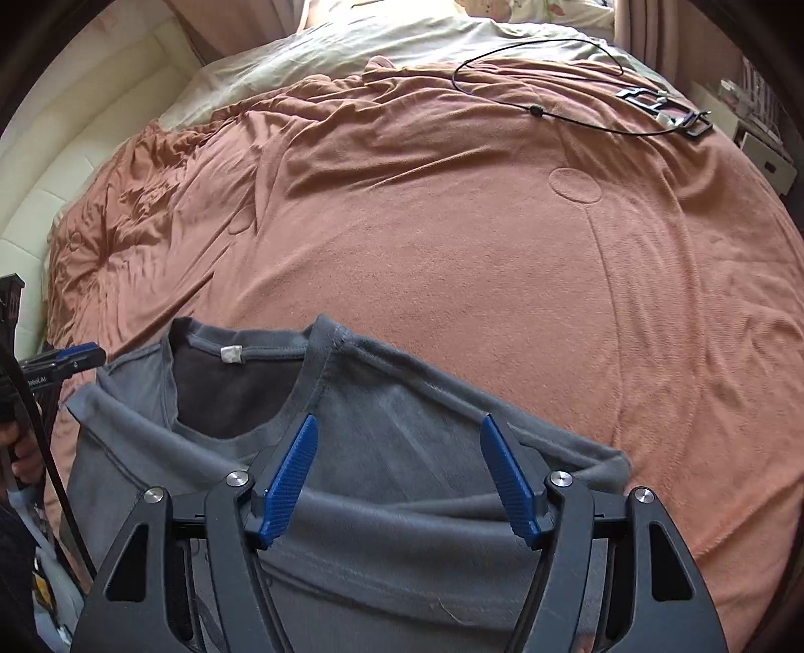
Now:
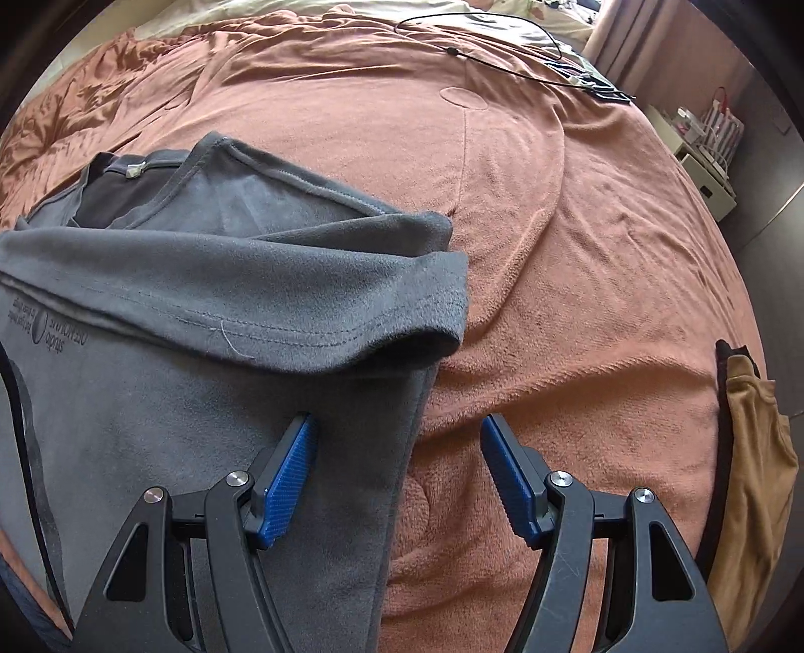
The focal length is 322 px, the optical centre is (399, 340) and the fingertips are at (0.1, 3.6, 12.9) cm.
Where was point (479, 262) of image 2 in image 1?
[642, 471]
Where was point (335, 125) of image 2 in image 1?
[464, 280]
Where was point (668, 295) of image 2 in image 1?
[781, 406]
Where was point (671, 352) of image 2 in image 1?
[774, 479]
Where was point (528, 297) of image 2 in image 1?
[677, 493]
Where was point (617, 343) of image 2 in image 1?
[734, 502]
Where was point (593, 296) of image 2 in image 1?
[724, 459]
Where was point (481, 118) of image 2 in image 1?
[605, 219]
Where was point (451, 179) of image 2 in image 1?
[611, 357]
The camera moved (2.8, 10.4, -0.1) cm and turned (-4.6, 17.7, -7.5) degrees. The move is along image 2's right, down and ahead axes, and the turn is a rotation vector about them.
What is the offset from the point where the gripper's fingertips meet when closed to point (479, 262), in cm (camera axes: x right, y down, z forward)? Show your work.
Same point in image 1: (642, 471)
Lens distortion: too large to triangulate
Estimated depth: about 16.4 cm
Right of the camera: about 4.2 cm
Down from the camera: about -4.1 cm
From the fingertips = (right, down, depth) - fingertips = (4.2, -4.1, 16.4) - (0.1, 3.6, 12.9) = (4.1, -7.7, 3.5) cm
Is that point where the fingertips would close? no
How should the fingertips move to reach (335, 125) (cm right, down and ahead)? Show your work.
Same point in image 1: (464, 280)
Lens distortion: too large to triangulate
Estimated depth: about 20.4 cm
Right of the camera: about -5.0 cm
Down from the camera: about -16.6 cm
From the fingertips = (right, down, depth) - fingertips = (-5.0, -16.6, 20.4) - (0.1, 3.6, 12.9) = (-5.1, -20.2, 7.5) cm
Is that point where the fingertips would close? no
